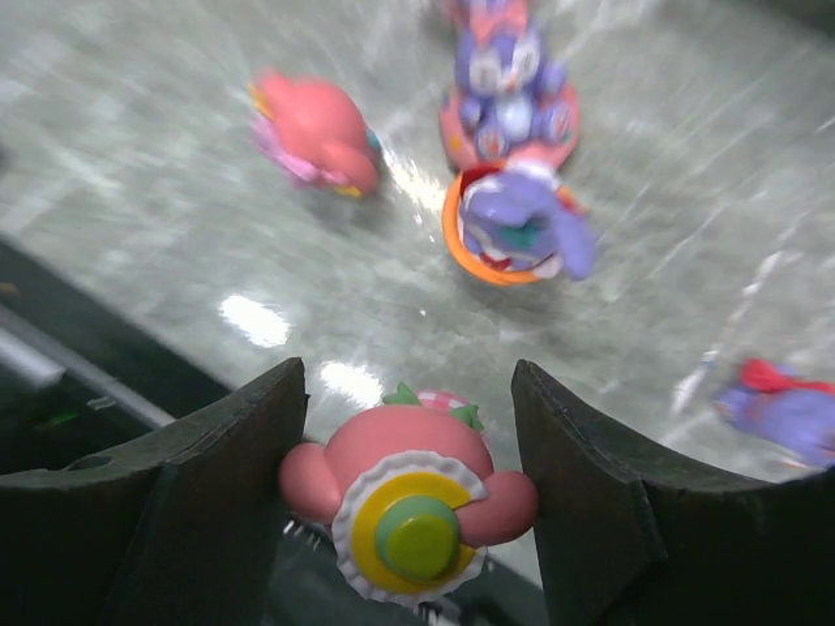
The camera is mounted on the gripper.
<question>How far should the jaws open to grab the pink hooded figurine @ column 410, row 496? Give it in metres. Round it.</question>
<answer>0.04 metres</answer>
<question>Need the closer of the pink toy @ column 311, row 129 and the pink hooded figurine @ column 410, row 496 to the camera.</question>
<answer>the pink hooded figurine</answer>
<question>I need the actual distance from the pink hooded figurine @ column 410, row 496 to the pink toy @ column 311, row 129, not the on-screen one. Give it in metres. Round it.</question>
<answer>0.15 metres</answer>
